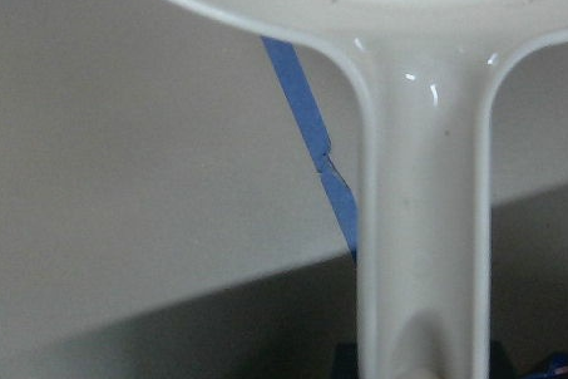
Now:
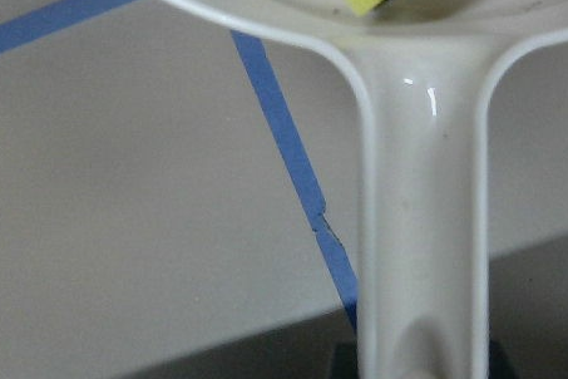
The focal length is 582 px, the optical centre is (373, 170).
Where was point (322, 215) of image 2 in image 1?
[327, 155]
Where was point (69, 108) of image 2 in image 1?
[54, 38]
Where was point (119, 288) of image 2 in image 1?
[116, 229]
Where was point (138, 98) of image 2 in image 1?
[127, 27]
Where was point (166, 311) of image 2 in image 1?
[165, 254]
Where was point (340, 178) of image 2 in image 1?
[346, 116]
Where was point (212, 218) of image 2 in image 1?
[211, 158]
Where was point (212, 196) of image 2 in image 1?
[210, 134]
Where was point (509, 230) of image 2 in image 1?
[527, 172]
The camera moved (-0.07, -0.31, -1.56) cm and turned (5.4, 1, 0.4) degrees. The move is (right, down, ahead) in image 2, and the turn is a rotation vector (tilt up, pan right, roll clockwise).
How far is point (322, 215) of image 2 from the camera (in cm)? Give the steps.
In image 1: (327, 155)
Lens distortion: small
Without the rotation = (327, 155) rotated by (-5.4, -1, -0.4) degrees = (317, 210)
Shift in x = 317 - 322 = -5 px, too small to triangulate
Depth: about 24.3 cm
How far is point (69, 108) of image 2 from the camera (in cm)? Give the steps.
In image 1: (54, 38)
Lens distortion: small
Without the rotation = (54, 38) rotated by (-5.4, -1, -0.4) degrees = (45, 96)
Shift in x = 45 - 69 = -24 px
Pixels from centre = 45 - 373 = -328 px
Depth = (focal length * move right - pixels from centre * move ahead) / shift = (582 * (-0.07) - (-328) * (-1.56)) / (-24) = (-40.74 - 511.68) / (-24) = -552.42 / (-24) = 23.0 cm
